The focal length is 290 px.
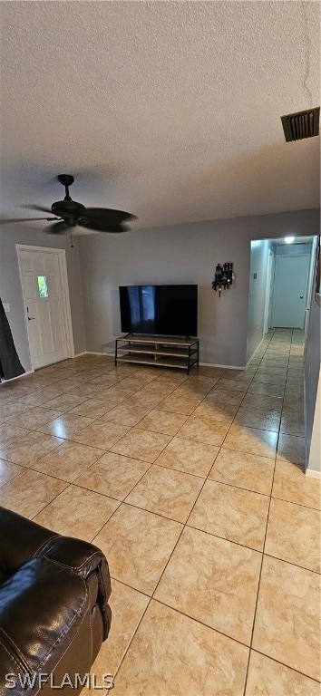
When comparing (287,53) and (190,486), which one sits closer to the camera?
(287,53)

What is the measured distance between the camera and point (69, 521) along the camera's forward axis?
5.84ft

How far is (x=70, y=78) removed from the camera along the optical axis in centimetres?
130

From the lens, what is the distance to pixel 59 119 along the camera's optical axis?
5.34 feet

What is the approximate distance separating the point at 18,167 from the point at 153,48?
1.53 meters

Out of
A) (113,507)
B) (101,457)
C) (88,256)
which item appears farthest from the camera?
(88,256)

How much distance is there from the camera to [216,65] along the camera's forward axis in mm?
1241

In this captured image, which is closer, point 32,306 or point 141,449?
point 141,449

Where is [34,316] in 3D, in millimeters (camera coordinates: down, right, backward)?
(-512, -2057, -4793)

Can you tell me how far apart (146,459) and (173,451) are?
0.80 ft

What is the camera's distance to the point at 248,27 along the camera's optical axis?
1.06m

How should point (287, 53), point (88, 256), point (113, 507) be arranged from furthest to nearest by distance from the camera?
point (88, 256) → point (113, 507) → point (287, 53)

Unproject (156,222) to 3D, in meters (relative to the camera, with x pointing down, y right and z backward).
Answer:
(-1.86, -0.06, -4.34)

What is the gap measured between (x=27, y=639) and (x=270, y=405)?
9.88 feet

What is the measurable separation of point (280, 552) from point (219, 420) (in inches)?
56.1

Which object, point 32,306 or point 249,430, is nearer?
point 249,430

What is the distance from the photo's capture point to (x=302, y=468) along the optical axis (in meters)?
2.20

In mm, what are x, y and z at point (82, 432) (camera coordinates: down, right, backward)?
(813, -752, -2807)

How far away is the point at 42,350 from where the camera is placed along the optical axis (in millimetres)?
5000

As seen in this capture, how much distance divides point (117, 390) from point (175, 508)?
2.15m

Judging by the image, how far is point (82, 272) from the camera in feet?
18.1

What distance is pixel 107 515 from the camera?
5.97ft

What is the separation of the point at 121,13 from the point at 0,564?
6.21 ft
